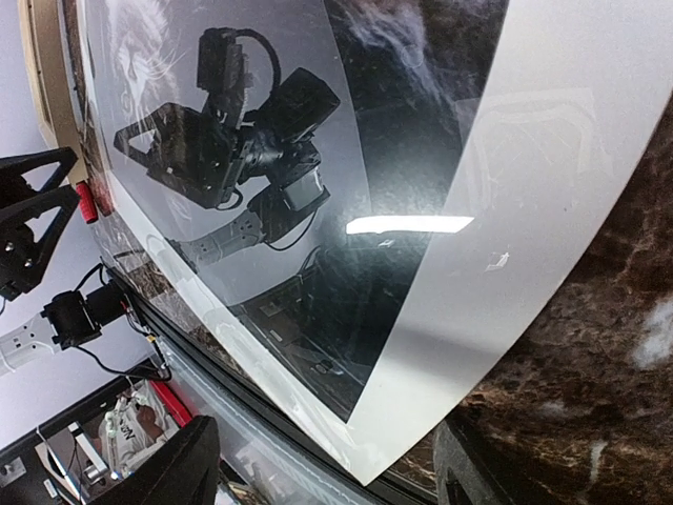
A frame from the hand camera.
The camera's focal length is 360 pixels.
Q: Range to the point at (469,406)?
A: Roughly 3.3in.
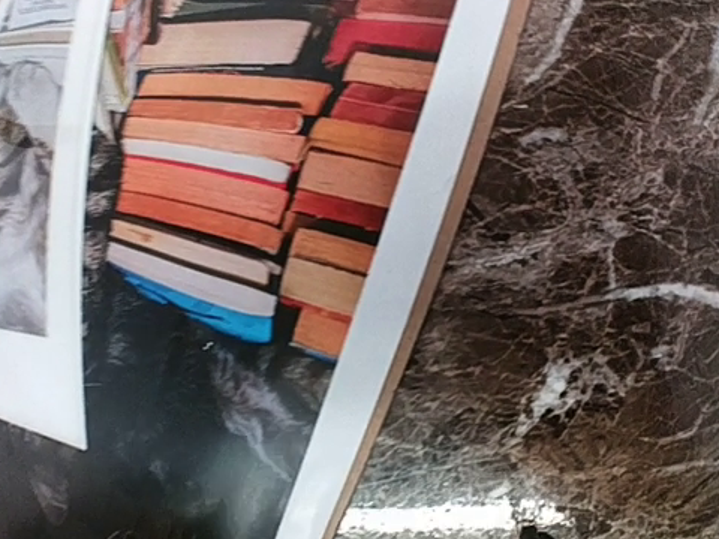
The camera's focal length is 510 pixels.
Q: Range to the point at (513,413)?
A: Roughly 5.9in.
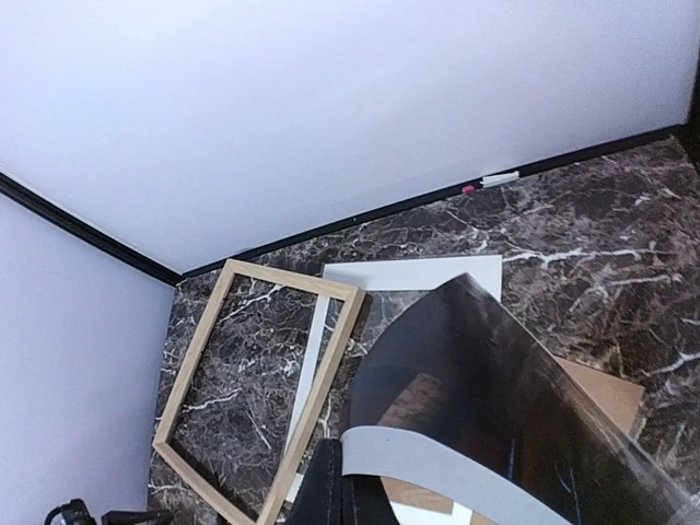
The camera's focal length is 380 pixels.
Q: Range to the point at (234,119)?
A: Roughly 19.6in.
